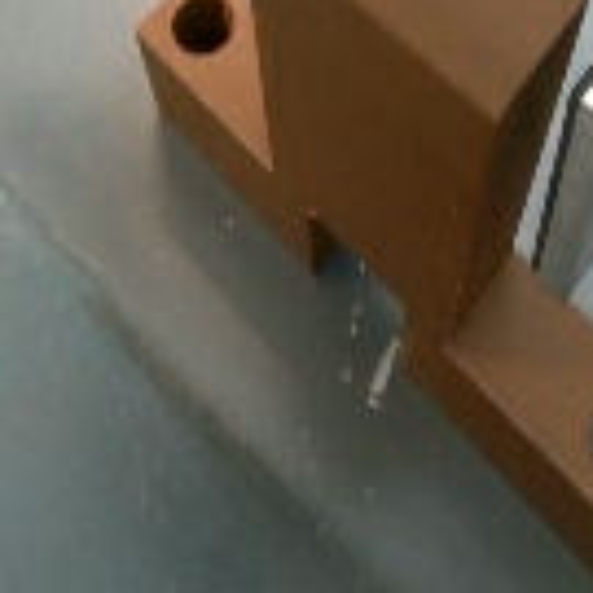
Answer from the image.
distance camera to the spot at pixel (235, 314) (cm): 21.2
depth to the spot at pixel (195, 397) (cm): 20.2
depth margin the spot at pixel (94, 63) over the spot at pixel (292, 19) (cm): 11.2
the spot at pixel (560, 555) compared to the spot at pixel (366, 68), nearer: spot at pixel (366, 68)
the spot at pixel (28, 81) z distance from camera (cm): 24.8
real distance the spot at pixel (366, 68) to the spot at pixel (560, 555) (cm): 11.6
